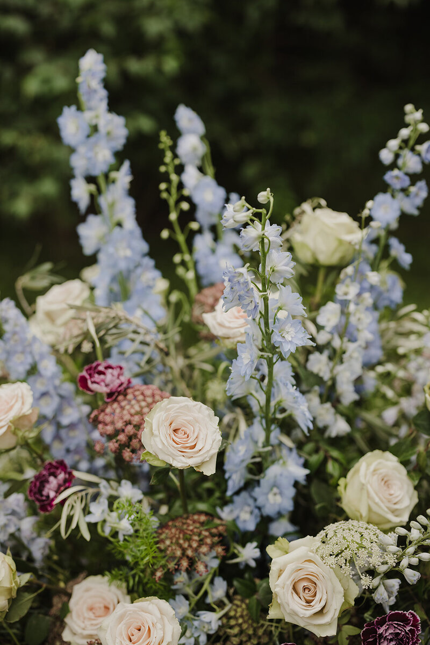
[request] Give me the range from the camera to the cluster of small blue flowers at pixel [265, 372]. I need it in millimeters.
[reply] 750 mm
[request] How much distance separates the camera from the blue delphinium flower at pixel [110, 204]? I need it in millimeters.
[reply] 953 mm
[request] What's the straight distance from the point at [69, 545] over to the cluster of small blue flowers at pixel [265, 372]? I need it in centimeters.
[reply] 26.8 cm
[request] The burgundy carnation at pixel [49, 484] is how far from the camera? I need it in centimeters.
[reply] 76.9 cm
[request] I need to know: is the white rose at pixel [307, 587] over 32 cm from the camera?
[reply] yes
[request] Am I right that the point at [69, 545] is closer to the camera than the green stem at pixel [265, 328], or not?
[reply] no
